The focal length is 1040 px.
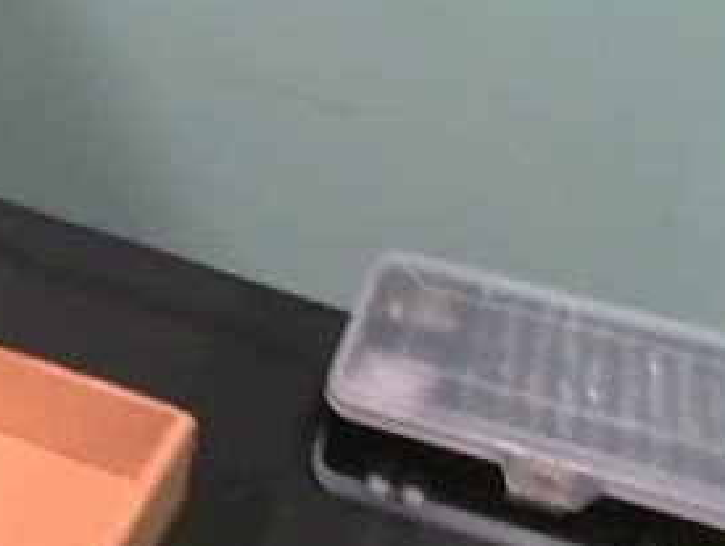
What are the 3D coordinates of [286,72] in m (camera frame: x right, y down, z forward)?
(-0.052, -0.134, 0.691)

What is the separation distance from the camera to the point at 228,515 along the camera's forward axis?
1.191 feet

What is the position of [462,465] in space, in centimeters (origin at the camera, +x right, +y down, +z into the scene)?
(3.3, 6.5, 36.3)

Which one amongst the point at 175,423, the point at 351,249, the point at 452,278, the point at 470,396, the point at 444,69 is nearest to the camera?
the point at 175,423

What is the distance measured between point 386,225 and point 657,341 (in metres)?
0.351

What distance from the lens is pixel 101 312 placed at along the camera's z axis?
1.414 feet

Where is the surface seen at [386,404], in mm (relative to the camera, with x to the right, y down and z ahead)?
(7, 44, 354)

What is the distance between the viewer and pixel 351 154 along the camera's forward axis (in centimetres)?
71.3

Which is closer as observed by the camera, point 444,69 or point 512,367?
point 512,367

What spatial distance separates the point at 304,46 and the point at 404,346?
0.350 m

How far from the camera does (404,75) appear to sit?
0.668m

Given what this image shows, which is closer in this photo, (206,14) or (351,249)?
(206,14)

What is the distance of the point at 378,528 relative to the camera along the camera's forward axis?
0.371 m

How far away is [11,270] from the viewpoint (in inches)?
17.36

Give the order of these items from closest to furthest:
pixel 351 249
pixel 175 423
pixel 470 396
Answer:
pixel 175 423, pixel 470 396, pixel 351 249

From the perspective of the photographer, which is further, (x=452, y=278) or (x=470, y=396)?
(x=452, y=278)

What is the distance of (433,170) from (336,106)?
7.7 cm

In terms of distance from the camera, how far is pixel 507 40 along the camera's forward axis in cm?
63.7

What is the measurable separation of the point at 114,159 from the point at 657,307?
15.70 inches

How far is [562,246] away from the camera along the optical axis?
2.317 ft

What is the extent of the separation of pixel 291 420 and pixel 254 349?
4.0cm

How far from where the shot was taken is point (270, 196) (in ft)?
2.468

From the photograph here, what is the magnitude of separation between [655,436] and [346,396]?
0.103 metres
